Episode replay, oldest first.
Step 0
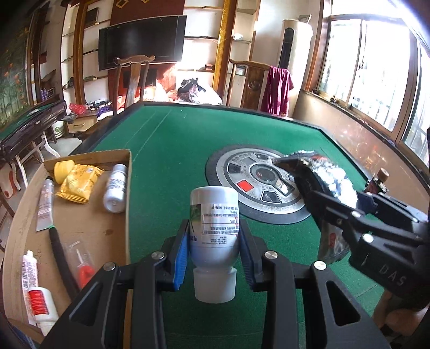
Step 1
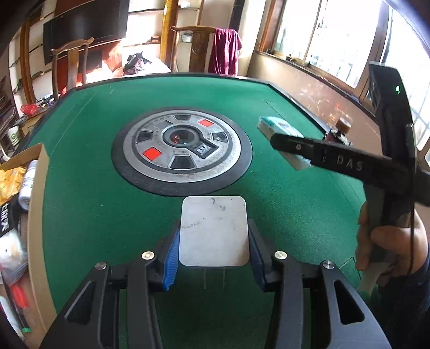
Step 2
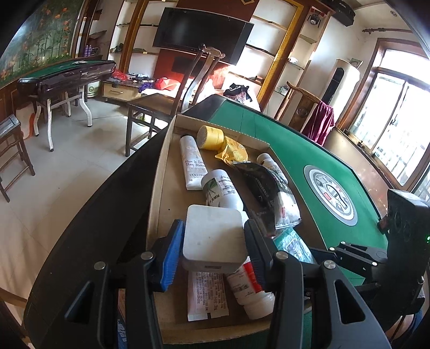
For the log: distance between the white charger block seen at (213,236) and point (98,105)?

Approx. 261.9 centimeters.

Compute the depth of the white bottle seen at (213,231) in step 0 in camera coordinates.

Approx. 9.4 centimeters.

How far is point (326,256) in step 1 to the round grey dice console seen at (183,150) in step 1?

Approx. 24.9 centimeters.

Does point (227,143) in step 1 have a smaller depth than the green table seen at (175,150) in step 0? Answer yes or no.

Yes.

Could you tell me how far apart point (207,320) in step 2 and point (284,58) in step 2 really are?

Approx. 241.0 centimeters.

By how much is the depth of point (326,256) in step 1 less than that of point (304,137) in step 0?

35.4 centimeters.

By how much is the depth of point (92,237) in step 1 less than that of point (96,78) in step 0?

151.1 centimeters.

